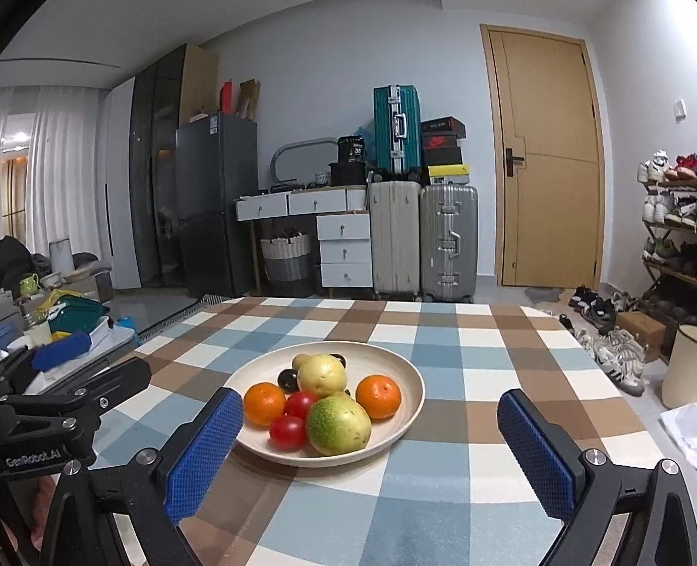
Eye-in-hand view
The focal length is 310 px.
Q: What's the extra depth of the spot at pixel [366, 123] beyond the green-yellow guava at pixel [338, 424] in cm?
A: approx. 194.6 cm
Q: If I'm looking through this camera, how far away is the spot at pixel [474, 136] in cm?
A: approx. 196.1 cm
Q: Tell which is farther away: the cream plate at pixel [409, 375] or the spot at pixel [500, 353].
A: the spot at pixel [500, 353]
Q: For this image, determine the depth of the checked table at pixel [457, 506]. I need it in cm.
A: approx. 15.9 cm
